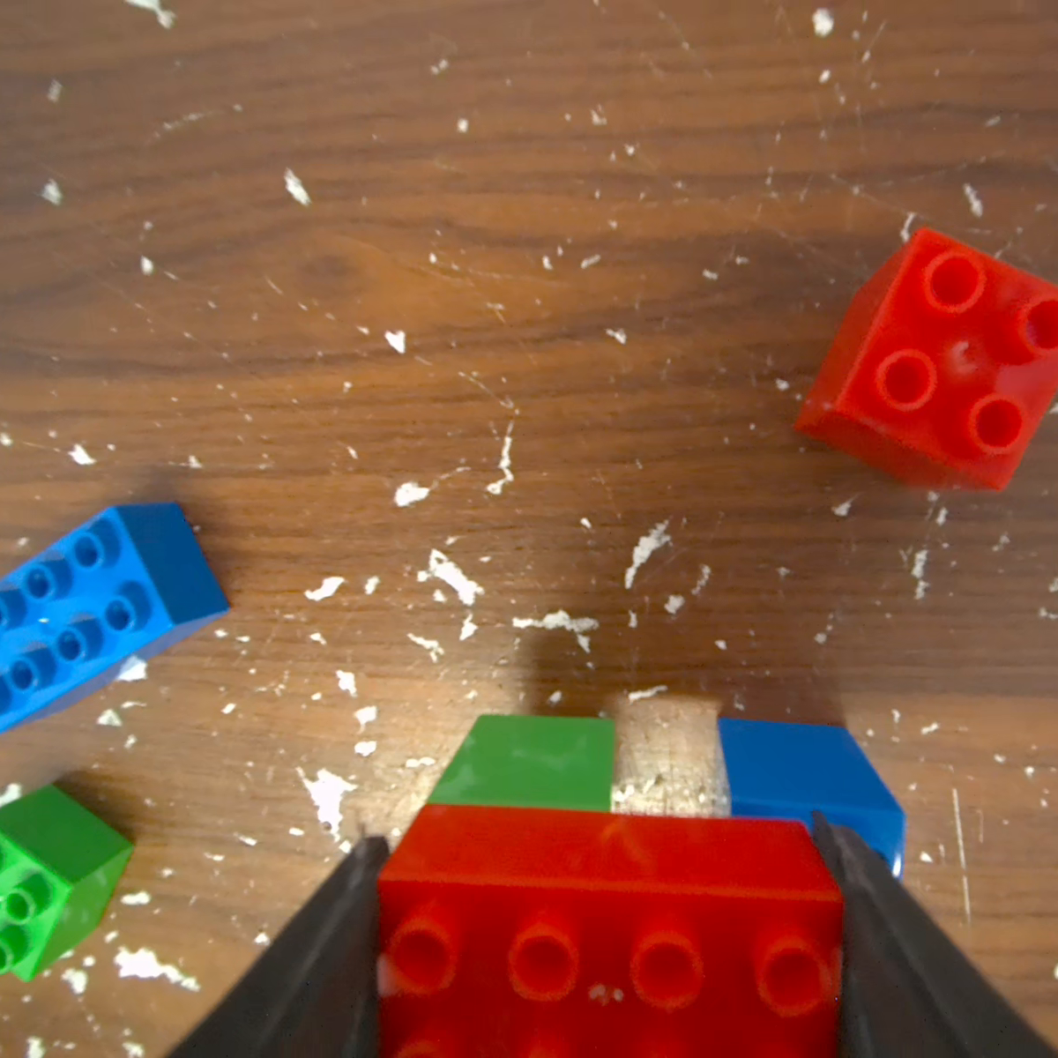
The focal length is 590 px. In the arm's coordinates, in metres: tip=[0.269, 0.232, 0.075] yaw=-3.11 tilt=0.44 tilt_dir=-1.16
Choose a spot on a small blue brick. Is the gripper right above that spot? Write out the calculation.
Small blue brick: pixel (121, 589)
Going straight down, the gripper lands at: (590, 872)
Offset right in the image ≈ -0.122 m
Offset up in the image ≈ 0.034 m
Image right, in the arm's axes = (cos(yaw), sin(yaw)) = (cos(-3.11), sin(-3.11)) = (-1.000, -0.032)
Image up, in the arm's axes = (-sin(yaw), cos(yaw)) = (0.032, -1.000)
Move = offset right * image right + offset up * image up = -0.122 * (-1.000, -0.032) + 0.034 * (0.032, -1.000) = (0.123, -0.030) m
Goal = tip + move = (0.269, 0.232) + (0.123, -0.030) = (0.392, 0.202) m
Length of the move = sqrt(0.123^2 + (-0.030)^2) = 0.127 m
Lined up (within 0.02 m)? 0.127 >= 0.02, so no
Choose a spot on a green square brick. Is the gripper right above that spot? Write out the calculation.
Green square brick: pixel (39, 868)
Going straight down, the gripper lands at: (590, 872)
Offset right in the image ≈ -0.153 m
Offset up in the image ≈ -0.036 m
Image right, in the arm's axes = (cos(yaw), sin(yaw)) = (cos(-3.11), sin(-3.11)) = (-1.000, -0.032)
Image up, in the arm's axes = (-sin(yaw), cos(yaw)) = (0.032, -1.000)
Move = offset right * image right + offset up * image up = -0.153 * (-1.000, -0.032) + (-0.036) * (0.032, -1.000) = (0.152, 0.041) m
Goal = tip + move = (0.269, 0.232) + (0.152, 0.041) = (0.421, 0.273) m
Length of the move = sqrt(0.152^2 + 0.041^2) = 0.157 m
Lined up (within 0.02 m)? 0.157 >= 0.02, so no
